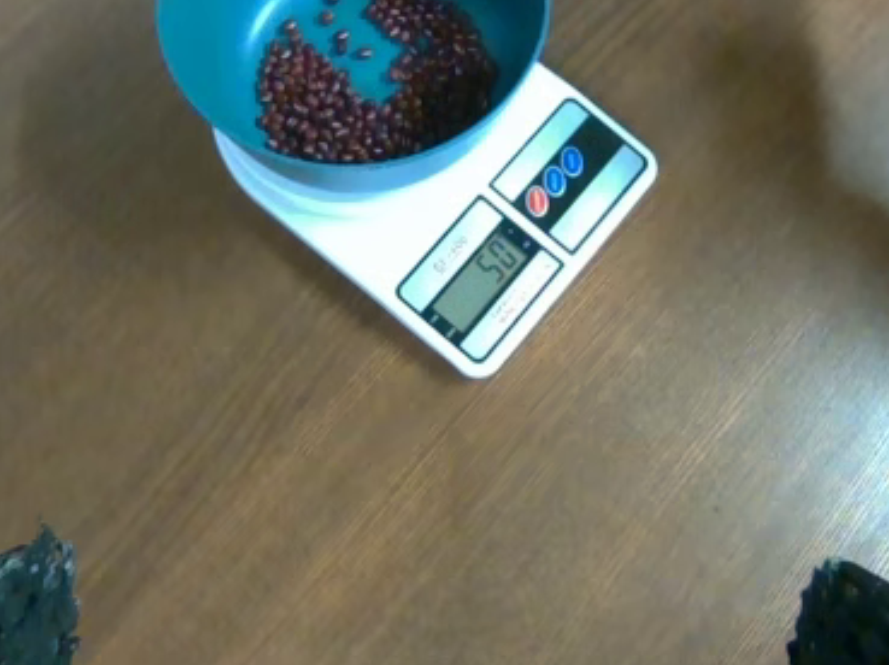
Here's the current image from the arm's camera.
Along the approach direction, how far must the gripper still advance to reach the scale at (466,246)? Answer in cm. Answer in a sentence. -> Projected onto the approach axis, the distance from the fingertips to the scale at (466,246) comes to 29.7cm.
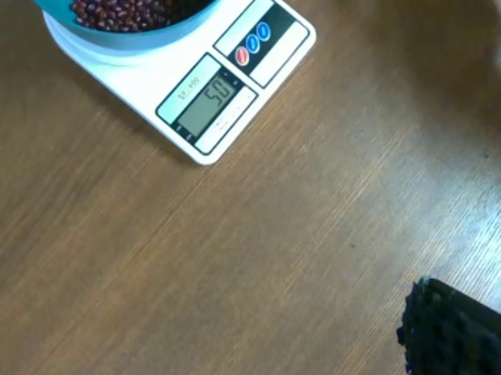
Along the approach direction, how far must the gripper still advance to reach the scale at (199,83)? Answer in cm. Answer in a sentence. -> Projected onto the approach axis, the distance from the fingertips to the scale at (199,83) comes to 29.7cm.
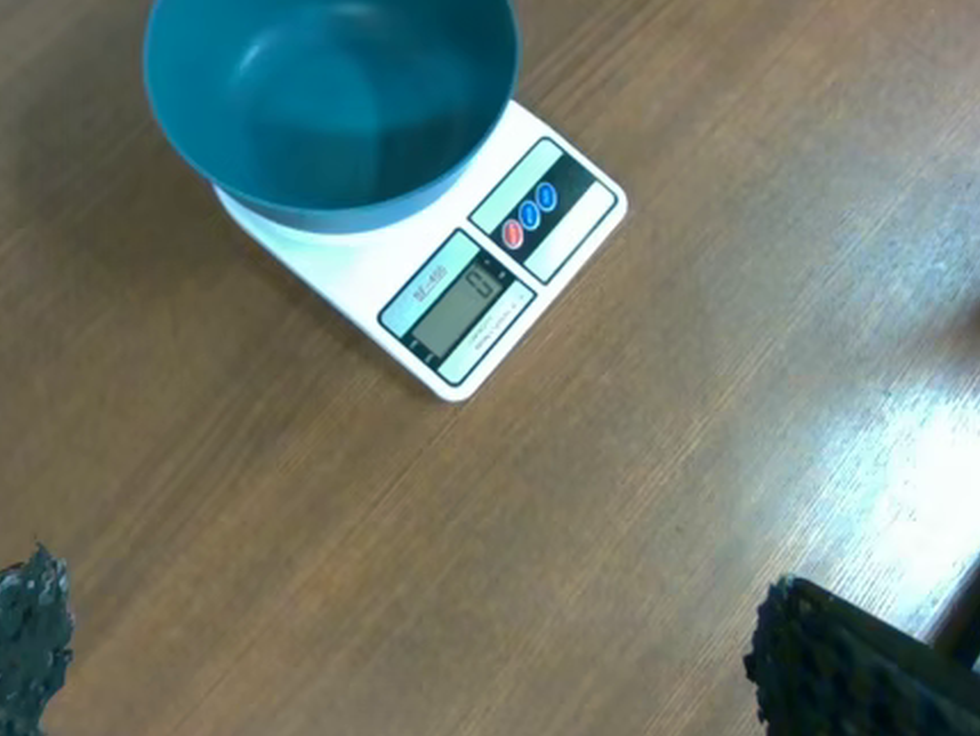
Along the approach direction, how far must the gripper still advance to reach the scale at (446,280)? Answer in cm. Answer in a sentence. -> Projected onto the approach axis, the distance from the fingertips to the scale at (446,280) comes to 29.5cm.
